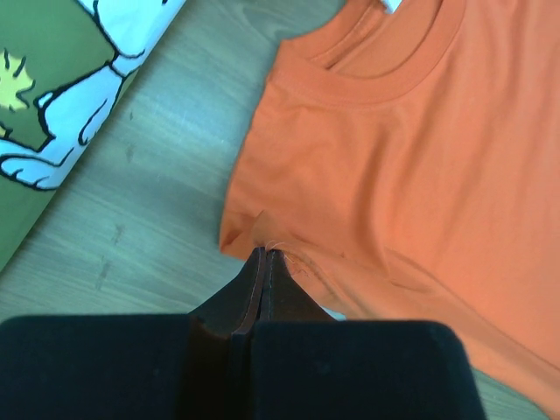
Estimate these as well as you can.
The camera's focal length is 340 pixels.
**Question:** Can you tell how far point (473, 182) is from the camera (meters)?
**Answer:** approximately 0.309 m

**Question:** what is distance of point (383, 52) to the camera
[meters]
**Answer:** approximately 0.273 m

**Question:** How far does point (102, 143) lie from the point of view of this shot (meters)?
**Answer:** approximately 0.239 m

**Question:** how far away is point (403, 39) from the camera in this shot
[meters]
**Answer:** approximately 0.275 m

